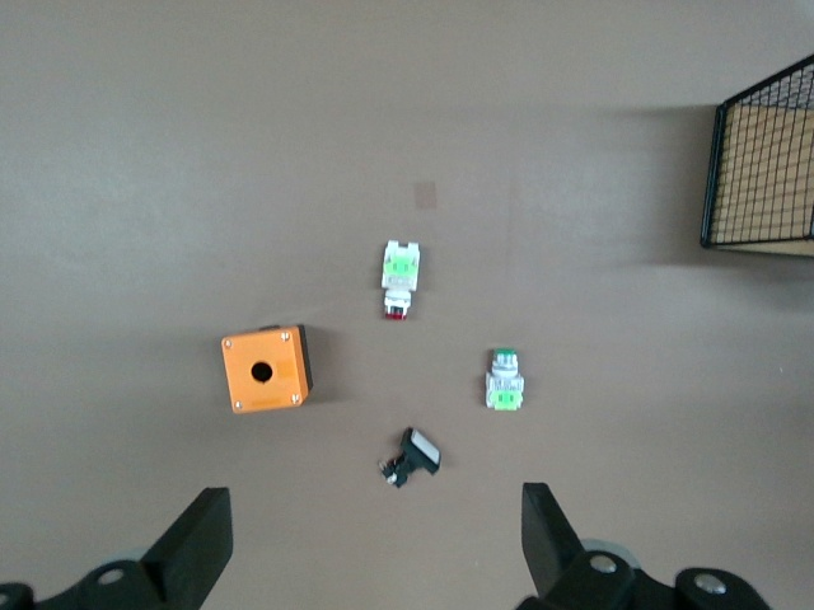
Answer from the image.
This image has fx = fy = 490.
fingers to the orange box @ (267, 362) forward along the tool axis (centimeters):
32.4
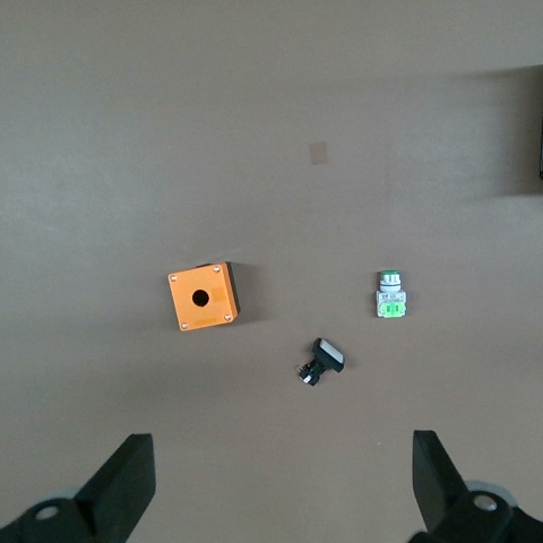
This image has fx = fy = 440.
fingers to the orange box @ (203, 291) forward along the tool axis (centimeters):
40.5
